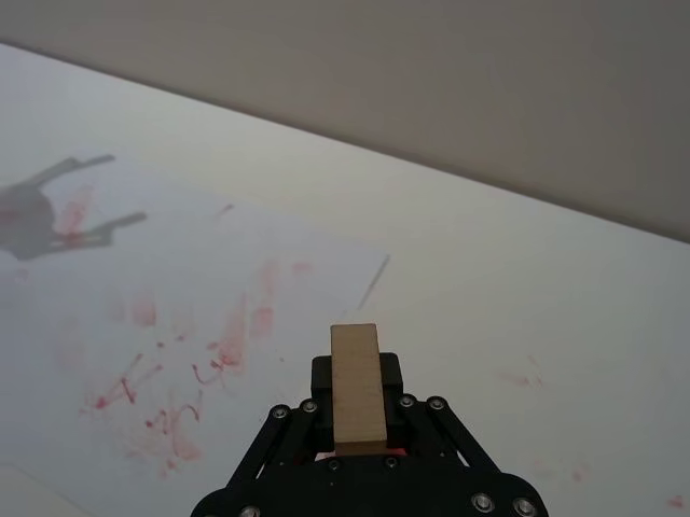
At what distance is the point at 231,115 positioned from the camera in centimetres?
39.3

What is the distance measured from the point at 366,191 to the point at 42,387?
0.792 feet

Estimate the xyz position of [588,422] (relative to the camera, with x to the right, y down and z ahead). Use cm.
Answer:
(13.1, 8.9, 22.7)

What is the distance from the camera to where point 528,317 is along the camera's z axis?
264 mm

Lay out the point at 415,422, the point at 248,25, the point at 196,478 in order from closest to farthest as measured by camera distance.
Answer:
the point at 415,422, the point at 196,478, the point at 248,25

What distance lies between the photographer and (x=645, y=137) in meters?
0.286

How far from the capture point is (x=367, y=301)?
268mm

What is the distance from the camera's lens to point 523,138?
0.323m

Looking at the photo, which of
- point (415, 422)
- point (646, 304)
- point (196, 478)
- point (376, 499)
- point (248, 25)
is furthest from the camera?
point (248, 25)

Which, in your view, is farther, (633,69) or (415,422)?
(633,69)

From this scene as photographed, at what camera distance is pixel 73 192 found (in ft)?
1.040

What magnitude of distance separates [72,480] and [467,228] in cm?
27.7

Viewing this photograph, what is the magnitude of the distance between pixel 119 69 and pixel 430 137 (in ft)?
1.149

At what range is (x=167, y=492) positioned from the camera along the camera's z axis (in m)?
0.203

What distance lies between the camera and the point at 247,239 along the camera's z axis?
29.5 cm

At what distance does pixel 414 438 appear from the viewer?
0.426 feet

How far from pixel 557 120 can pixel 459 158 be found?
3.13 inches

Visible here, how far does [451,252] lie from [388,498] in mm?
215

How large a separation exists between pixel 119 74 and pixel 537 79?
42.6cm

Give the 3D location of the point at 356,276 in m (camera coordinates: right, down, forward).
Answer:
(0.006, 0.012, 0.279)

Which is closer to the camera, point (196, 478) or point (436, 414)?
point (436, 414)

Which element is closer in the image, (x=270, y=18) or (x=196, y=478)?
(x=196, y=478)

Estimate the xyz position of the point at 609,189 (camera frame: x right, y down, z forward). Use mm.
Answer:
(200, -53, 319)
